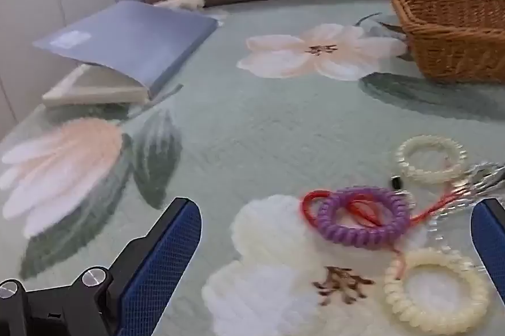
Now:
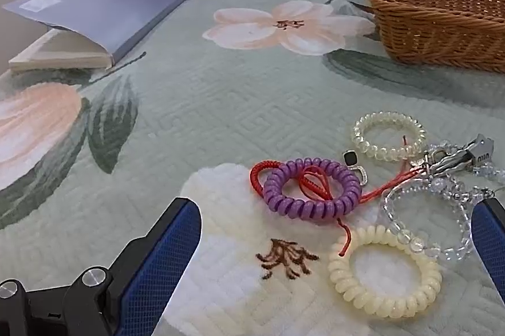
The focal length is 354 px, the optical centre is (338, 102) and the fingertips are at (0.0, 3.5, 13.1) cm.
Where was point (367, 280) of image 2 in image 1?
[419, 300]
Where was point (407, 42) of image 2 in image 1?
[441, 62]
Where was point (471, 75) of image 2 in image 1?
[504, 90]
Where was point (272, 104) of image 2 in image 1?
[316, 132]
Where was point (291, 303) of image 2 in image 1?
[349, 326]
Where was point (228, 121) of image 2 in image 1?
[274, 152]
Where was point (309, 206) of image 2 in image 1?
[363, 234]
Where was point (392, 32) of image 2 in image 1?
[426, 53]
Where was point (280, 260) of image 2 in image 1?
[336, 287]
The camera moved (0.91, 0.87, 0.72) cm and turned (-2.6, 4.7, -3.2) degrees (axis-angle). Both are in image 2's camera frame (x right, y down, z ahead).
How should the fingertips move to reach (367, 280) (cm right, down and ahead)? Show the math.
Same point in image 1: (419, 300)
Lens distortion: too large to triangulate
Estimated depth ~ 15.4 cm
Right of the camera ~ 1.4 cm
Down from the camera ~ 8.5 cm
Offset = (right, down, depth) - fingertips = (1.4, 8.5, 15.4) - (0.0, 3.5, 13.1) = (1.4, 5.0, 2.3) cm
Between the fingers? no
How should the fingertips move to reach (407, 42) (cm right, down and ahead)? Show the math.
Same point in image 1: (441, 62)
Lens distortion: small
Without the rotation = (441, 62) rotated by (2.6, -4.7, 3.2) degrees = (413, 52)
Shift in y = 52 - 42 = 10 px
Pixels from centre = 52 - 102 = -50 px
Depth = (focal length * move down - pixels from centre * move ahead) / shift = (354 * 0.87 - (-50) * 0.72) / 10 = (307.98 - (-36)) / 10 = 343.98 / 10 = 34.4 cm
Right of the camera ~ 6.9 cm
Down from the camera ~ -6.0 cm
Offset = (right, down, depth) - fingertips = (6.9, -6.0, 34.4) - (0.0, 3.5, 13.1) = (6.9, -9.5, 21.3) cm
Between the fingers? no
